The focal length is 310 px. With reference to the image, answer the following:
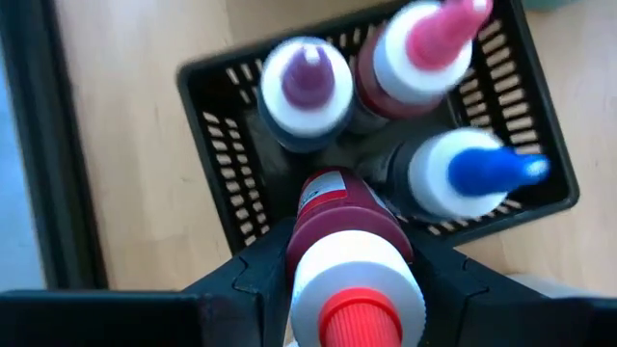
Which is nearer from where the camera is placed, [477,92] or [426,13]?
[426,13]

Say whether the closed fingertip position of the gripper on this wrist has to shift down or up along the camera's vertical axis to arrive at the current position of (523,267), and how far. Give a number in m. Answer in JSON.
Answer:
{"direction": "down", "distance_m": 0.037}

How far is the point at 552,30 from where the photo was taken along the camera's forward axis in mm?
192

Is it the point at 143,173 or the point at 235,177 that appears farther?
the point at 143,173

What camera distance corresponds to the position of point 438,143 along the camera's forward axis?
0.090 metres

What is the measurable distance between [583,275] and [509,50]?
5.93 inches

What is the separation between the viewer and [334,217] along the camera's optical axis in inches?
2.93

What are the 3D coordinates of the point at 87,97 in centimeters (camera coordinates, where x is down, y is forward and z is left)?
(-4.7, 18.5, 13.4)

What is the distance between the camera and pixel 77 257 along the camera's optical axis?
0.169 m

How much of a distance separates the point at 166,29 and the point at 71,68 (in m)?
0.061

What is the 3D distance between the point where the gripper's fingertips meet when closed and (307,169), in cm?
8.2

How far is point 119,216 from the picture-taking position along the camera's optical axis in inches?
7.28

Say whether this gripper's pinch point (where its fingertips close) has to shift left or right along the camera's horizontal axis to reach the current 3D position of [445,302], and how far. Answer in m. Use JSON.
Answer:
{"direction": "right", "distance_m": 0.018}

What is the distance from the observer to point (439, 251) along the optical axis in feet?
0.256

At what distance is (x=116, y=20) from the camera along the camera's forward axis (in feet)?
0.607

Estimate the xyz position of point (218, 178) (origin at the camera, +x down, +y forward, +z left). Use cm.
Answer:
(0.1, 13.5, 4.0)

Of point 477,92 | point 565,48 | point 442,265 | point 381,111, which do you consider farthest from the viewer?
point 565,48

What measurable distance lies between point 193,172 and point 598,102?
0.832ft

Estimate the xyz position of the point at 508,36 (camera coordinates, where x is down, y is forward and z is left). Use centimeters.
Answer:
(-6.5, 14.3, -9.2)

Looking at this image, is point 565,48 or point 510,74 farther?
point 565,48

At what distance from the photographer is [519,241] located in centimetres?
19.2

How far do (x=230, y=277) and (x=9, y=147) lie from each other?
19.4 centimetres

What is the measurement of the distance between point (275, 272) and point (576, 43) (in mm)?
237

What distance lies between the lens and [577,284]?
19.3cm

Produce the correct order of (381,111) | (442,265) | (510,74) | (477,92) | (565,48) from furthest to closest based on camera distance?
1. (565,48)
2. (477,92)
3. (510,74)
4. (381,111)
5. (442,265)

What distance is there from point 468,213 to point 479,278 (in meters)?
0.029

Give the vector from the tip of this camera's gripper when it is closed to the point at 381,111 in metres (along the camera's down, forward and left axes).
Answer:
(-0.043, 0.005, -0.016)
